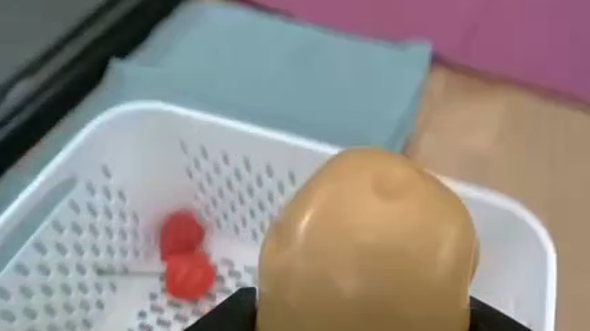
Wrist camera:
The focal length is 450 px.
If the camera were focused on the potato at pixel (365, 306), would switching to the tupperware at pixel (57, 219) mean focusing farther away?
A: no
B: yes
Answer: B
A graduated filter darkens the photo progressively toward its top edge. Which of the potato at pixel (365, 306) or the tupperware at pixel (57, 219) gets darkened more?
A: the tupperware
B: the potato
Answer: A
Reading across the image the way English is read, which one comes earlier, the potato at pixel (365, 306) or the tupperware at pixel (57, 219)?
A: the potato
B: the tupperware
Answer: B
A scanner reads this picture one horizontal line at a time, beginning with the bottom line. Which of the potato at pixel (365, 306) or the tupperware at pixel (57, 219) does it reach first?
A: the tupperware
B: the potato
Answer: B
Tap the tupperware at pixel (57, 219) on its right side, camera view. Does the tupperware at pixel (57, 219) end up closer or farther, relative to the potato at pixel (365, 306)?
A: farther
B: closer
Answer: A
